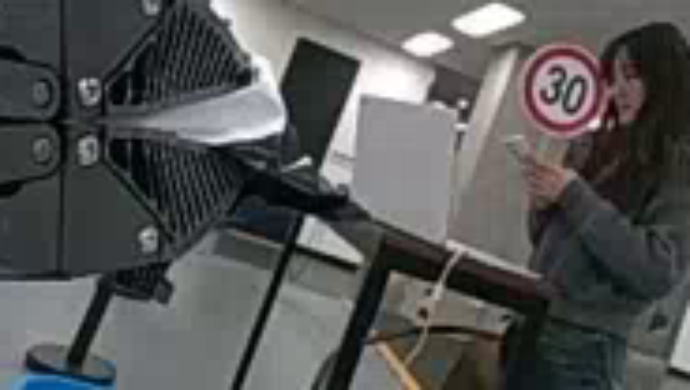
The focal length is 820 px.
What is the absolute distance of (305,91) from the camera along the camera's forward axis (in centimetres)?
816.0

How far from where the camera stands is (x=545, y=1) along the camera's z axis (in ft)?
17.728

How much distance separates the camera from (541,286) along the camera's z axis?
1535mm

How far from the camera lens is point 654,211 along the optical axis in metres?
1.722

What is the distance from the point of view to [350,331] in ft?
5.167

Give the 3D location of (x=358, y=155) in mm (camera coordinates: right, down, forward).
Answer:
(32, -83, 1710)

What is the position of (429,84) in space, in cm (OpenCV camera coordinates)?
(82.0, -106.9, 780.8)

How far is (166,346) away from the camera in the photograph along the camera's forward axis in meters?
3.955

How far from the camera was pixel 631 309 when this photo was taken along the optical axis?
1.707 metres

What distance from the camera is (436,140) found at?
151.0 centimetres

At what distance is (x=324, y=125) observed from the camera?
818.7 centimetres

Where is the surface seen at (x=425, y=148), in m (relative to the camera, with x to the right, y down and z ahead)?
(0.154, -0.089, 1.537)
